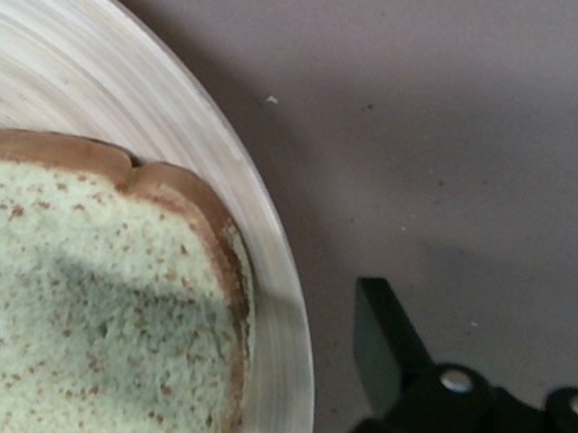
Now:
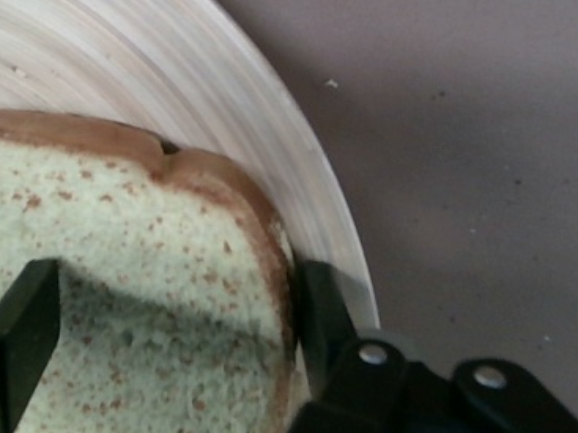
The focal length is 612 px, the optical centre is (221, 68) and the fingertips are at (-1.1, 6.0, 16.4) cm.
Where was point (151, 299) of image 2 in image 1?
[121, 296]
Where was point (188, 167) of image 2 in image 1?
[148, 179]
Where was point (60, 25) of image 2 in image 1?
[24, 56]
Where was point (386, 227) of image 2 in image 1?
[326, 226]
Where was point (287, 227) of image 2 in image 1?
[240, 230]
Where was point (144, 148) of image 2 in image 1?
[111, 163]
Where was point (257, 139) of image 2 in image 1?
[194, 151]
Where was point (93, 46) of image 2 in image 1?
[53, 73]
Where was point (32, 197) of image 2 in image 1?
[16, 207]
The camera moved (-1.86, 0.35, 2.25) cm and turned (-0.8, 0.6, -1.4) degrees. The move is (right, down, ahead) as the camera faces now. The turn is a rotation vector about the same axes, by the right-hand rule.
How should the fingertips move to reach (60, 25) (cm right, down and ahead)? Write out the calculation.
Same point in image 1: (24, 56)
Lens distortion: small
With the camera's turn undone = (24, 56) rotated by (0.8, -0.6, 1.4) degrees = (17, 42)
Parallax in x = 17 − 60 = -43 px
Pixels from centre = 17 − 221 = -204 px
Depth = (focal length × move right − pixels from centre × move ahead) / parallax = (612 × (-1.86) − (-204) × 2.25) / (-43) = (-1138.32 − (-459)) / (-43) = -679.32 / (-43) = 15.8 cm
Right of the camera = (x − centre x) × depth / focal length = (60 − 221) × 15.8 / 612 = -4.2 cm
Down from the camera = (y − centre y) × depth / focal length = (25 − 68) × 15.8 / 612 = -1.1 cm
Offset = (right, down, depth) − fingertips = (-4.2, -1.1, 15.8) − (-1.1, 6.0, 16.4) = (-3.1, -7.1, -0.6) cm
Would the fingertips close on that exact spot? no
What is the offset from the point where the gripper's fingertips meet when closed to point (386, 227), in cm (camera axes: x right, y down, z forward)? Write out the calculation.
Same point in image 1: (326, 226)
Lens distortion: small
With the camera's turn undone = (326, 226) rotated by (0.8, -0.6, 1.4) degrees = (315, 219)
Parallax in x = 315 − 386 = -71 px
Pixels from centre = 315 − 221 = 94 px
Depth = (focal length × move right − pixels from centre × move ahead) / parallax = (612 × (-1.86) − 94 × 2.25) / (-71) = (-1138.32 − 211.5) / (-71) = -1349.82 / (-71) = 19.0 cm
Right of the camera = (x − centre x) × depth / focal length = (386 − 221) × 19.0 / 612 = 5.1 cm
Down from the camera = (y − centre y) × depth / focal length = (227 − 68) × 19.0 / 612 = 4.9 cm
Offset = (right, down, depth) − fingertips = (5.1, 4.9, 19.0) − (-1.1, 6.0, 16.4) = (6.2, -1.1, 2.6) cm
Would the fingertips close on that exact spot? no
